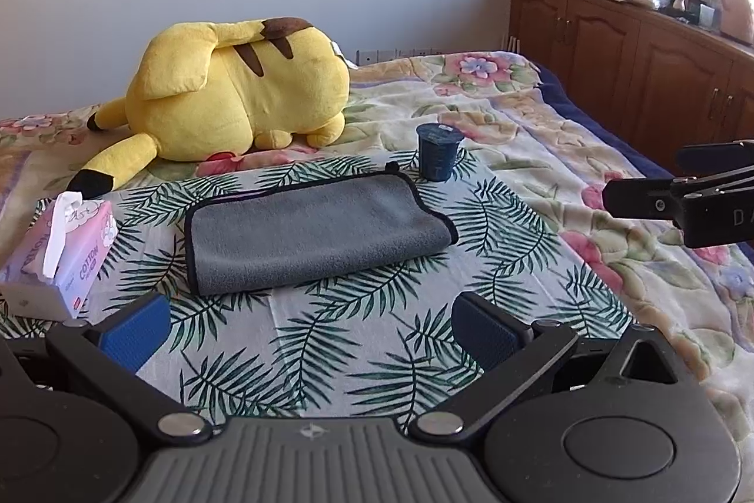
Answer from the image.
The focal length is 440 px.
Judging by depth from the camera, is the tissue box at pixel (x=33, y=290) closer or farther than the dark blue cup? closer
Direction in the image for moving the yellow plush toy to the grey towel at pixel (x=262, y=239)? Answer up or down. down
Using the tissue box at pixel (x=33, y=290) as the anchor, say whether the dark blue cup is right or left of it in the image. right
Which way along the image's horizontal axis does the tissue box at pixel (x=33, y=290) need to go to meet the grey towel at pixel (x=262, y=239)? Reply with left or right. right
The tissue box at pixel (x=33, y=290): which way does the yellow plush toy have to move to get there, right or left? left
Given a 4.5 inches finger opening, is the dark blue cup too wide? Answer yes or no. no
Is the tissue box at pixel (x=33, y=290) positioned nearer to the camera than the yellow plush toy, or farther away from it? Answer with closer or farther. closer
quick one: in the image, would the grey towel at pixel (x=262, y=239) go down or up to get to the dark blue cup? up
